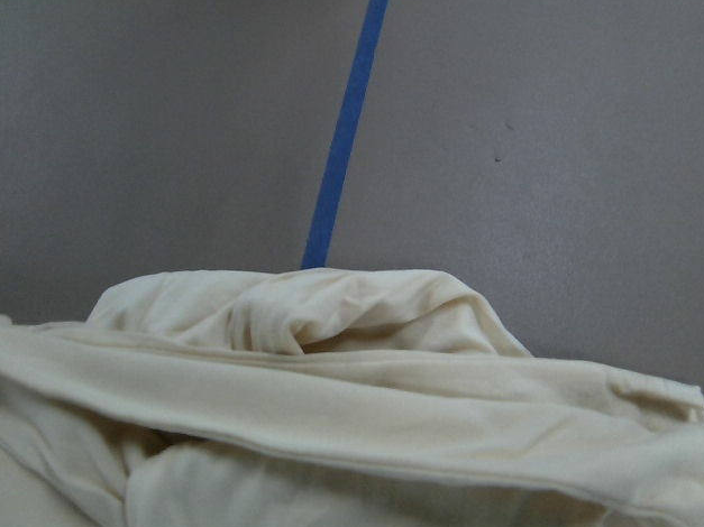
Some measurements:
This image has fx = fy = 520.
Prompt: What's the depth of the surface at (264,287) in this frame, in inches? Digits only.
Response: 7.3

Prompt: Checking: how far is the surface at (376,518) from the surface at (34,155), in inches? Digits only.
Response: 8.4

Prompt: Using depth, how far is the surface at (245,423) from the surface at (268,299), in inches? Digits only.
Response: 1.6

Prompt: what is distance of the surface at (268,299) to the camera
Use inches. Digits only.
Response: 7.1

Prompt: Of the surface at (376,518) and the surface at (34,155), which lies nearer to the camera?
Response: surface at (376,518)

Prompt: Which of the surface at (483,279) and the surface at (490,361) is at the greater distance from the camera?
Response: surface at (483,279)

